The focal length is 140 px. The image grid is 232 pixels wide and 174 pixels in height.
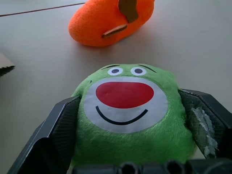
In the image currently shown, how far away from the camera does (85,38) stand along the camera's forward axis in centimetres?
15.8

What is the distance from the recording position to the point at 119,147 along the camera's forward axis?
7.1cm

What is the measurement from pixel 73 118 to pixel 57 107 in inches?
0.45

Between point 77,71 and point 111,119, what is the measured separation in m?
0.10

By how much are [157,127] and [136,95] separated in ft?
0.07

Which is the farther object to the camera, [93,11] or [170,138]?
[93,11]

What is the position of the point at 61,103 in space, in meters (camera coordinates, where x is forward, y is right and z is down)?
(0.079, -0.029, 0.009)

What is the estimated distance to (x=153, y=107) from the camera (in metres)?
0.08

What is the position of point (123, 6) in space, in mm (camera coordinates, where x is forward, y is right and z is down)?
(137, 9, -78)

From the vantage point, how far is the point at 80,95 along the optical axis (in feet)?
0.33

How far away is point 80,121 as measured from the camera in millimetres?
83

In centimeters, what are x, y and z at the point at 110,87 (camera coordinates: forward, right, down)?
(9.3, -0.2, 0.0)

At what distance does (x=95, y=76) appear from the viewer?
10.6cm

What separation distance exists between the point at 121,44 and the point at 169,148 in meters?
0.13

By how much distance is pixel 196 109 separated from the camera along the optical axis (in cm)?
7.5

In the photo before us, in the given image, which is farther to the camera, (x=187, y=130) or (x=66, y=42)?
(x=66, y=42)

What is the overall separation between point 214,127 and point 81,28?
0.475 feet

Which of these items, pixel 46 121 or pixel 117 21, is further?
pixel 117 21

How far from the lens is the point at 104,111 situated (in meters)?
0.08

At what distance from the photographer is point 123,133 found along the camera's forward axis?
0.07 m
